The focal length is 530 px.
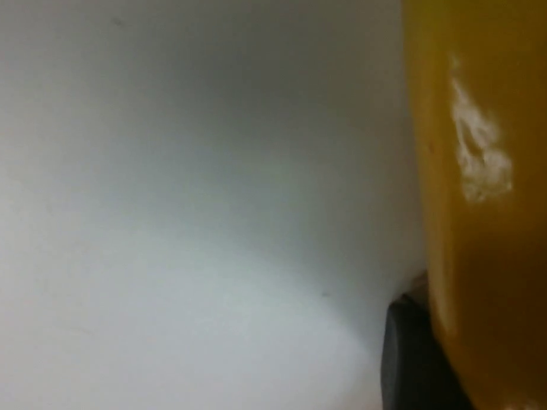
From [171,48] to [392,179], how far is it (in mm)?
47

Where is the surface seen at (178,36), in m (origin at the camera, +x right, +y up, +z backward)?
(-0.016, 0.028, -0.091)

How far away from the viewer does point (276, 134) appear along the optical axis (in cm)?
9.9

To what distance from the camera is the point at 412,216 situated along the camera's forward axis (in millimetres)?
108

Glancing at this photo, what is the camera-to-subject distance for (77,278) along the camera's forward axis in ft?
0.342

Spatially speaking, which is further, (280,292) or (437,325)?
(280,292)

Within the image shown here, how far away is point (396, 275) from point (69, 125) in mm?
71

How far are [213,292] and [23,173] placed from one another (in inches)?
1.67

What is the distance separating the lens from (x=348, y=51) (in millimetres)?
95

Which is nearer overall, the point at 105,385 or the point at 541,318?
the point at 541,318

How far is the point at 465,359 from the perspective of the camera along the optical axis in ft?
0.283

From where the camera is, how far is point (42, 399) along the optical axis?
116mm

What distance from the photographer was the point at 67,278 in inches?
4.10

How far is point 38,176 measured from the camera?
98 mm

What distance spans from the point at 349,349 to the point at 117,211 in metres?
0.059

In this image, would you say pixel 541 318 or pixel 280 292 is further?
pixel 280 292

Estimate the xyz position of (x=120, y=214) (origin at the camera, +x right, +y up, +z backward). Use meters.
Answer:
(-0.029, -0.002, -0.102)

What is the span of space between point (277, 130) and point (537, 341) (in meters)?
0.056

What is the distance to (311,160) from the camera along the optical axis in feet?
0.334

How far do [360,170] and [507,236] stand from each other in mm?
31

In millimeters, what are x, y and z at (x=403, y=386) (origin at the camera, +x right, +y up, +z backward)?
(21, -29, -84)
